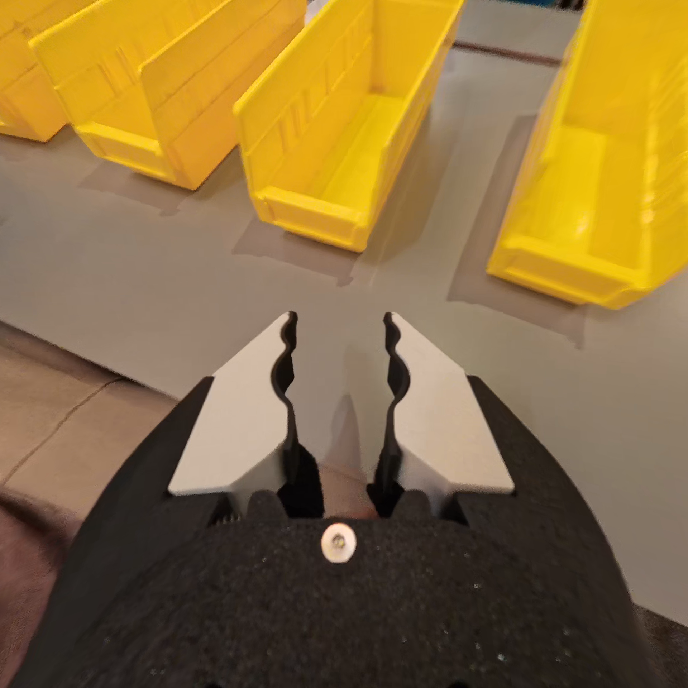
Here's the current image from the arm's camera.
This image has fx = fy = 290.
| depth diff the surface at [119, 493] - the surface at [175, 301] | -18 centimetres |
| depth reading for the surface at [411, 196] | 29 centimetres |
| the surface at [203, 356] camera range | 22 centimetres |
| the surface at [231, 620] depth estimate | 4 centimetres |
